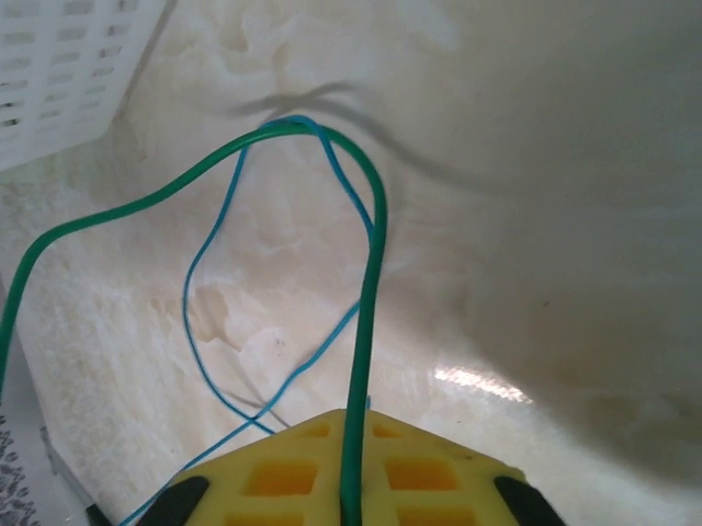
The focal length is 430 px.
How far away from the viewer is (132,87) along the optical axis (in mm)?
180

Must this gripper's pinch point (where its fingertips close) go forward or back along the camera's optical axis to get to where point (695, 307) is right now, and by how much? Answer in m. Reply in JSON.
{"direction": "back", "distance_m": 0.023}

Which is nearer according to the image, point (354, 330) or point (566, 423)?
point (566, 423)

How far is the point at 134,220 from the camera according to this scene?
0.701ft

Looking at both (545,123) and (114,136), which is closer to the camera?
(545,123)

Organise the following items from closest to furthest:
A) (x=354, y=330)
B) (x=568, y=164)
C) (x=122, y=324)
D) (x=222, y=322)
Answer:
(x=568, y=164) < (x=354, y=330) < (x=222, y=322) < (x=122, y=324)

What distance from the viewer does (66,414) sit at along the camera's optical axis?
0.467 meters

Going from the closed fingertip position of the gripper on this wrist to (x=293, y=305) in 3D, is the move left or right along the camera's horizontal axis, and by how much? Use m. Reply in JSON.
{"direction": "left", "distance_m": 0.020}

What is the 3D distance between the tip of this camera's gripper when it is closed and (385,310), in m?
0.034

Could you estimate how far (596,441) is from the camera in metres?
0.086

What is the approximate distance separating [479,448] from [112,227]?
0.218 m

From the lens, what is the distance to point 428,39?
3.51 inches

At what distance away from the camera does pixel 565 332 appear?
0.279 ft

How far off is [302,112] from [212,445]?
175 millimetres

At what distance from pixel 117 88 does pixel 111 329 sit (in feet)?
0.575

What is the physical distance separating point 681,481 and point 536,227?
53 millimetres

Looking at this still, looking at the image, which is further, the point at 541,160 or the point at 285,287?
the point at 285,287

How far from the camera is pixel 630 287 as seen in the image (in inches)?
2.97

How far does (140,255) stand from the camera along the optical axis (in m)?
0.218

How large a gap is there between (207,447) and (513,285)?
19.2 cm

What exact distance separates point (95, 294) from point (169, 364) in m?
0.100

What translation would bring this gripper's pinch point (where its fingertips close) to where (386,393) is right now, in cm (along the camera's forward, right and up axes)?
(3.0, 0.9, -0.1)

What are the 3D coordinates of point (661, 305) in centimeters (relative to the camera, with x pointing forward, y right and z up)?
(7.3, 5.3, -0.6)

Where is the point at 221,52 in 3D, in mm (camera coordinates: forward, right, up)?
(135, -41, 68)

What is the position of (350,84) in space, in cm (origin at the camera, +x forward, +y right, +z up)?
(10.5, 0.0, 4.5)

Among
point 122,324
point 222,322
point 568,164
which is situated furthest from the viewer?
point 122,324

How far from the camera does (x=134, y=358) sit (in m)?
0.266
